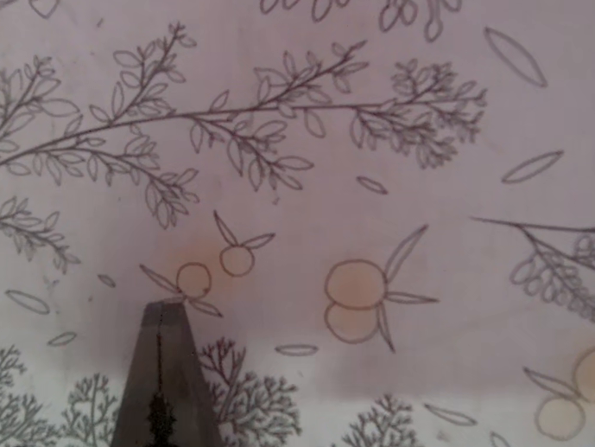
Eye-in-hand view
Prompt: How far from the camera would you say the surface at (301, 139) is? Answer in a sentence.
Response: Along the camera's viewing axis, the surface at (301, 139) is 109 millimetres out.

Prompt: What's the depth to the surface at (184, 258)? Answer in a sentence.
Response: The distance from the camera to the surface at (184, 258) is 110 millimetres.

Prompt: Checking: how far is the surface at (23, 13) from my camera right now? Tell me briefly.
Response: The depth of the surface at (23, 13) is 97 millimetres.

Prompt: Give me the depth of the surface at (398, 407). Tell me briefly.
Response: The scene depth at the surface at (398, 407) is 120 millimetres.

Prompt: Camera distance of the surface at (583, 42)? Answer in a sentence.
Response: The distance from the camera to the surface at (583, 42) comes out to 114 millimetres.

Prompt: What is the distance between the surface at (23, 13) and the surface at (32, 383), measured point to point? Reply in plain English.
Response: Straight-line distance, the surface at (23, 13) to the surface at (32, 383): 67 millimetres.

